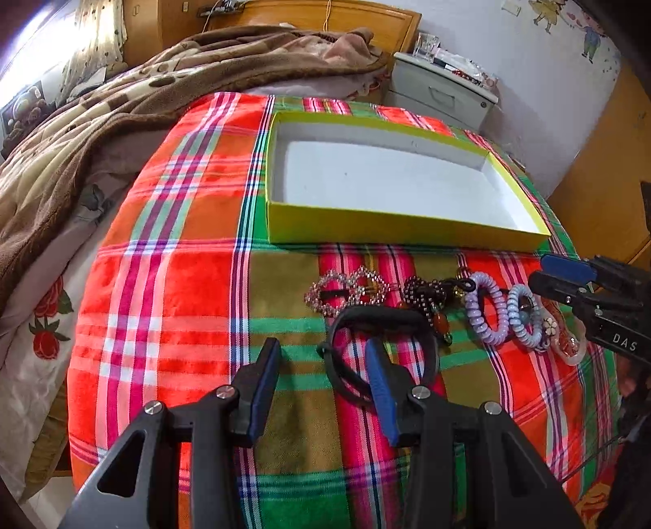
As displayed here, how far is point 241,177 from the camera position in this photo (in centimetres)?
18.9

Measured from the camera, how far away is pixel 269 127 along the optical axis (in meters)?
0.24

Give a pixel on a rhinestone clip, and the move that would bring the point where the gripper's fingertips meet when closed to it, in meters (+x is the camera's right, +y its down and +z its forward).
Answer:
[346, 291], offset (0.015, -0.028, 0.016)

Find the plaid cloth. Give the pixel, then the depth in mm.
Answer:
(171, 293), 127 mm

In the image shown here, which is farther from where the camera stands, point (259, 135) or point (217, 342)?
point (259, 135)

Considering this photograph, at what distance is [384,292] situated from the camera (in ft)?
0.49

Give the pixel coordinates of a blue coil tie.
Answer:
(525, 318)

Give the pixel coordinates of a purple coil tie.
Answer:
(486,309)

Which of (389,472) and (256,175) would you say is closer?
(389,472)

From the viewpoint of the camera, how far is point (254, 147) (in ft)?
0.71

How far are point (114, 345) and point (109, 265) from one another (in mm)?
60

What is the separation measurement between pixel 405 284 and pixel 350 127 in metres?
0.19

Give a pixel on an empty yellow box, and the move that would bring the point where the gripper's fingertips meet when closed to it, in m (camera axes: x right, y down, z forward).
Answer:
(407, 234), offset (0.059, -0.066, 0.033)

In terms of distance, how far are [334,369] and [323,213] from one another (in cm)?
8.5

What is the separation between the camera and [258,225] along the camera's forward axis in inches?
6.46

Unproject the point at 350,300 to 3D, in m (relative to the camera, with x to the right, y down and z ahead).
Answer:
(0.016, 0.012, 0.143)

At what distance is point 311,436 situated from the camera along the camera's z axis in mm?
104

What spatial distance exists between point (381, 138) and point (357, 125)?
0.03 m

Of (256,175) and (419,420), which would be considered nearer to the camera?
(419,420)

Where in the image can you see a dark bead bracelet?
[427, 293]

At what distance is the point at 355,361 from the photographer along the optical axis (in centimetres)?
12.8

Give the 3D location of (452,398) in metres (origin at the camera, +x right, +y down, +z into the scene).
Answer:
(0.076, 0.069, 0.120)

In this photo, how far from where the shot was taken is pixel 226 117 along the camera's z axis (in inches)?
9.37
